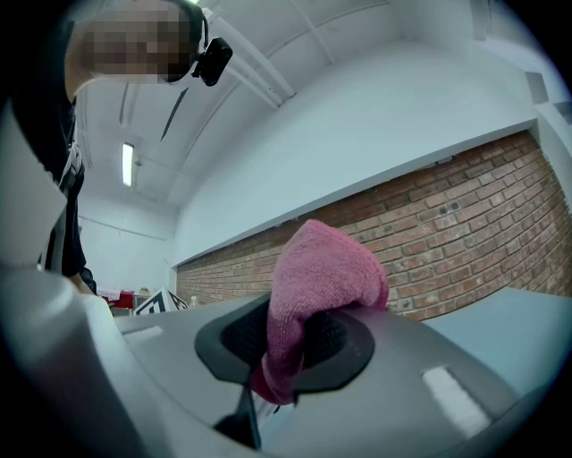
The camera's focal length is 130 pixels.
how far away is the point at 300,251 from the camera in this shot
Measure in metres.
0.10
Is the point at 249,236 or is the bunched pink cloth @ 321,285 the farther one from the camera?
point at 249,236
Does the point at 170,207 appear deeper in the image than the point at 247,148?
Yes.
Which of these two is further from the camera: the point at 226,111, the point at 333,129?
point at 226,111
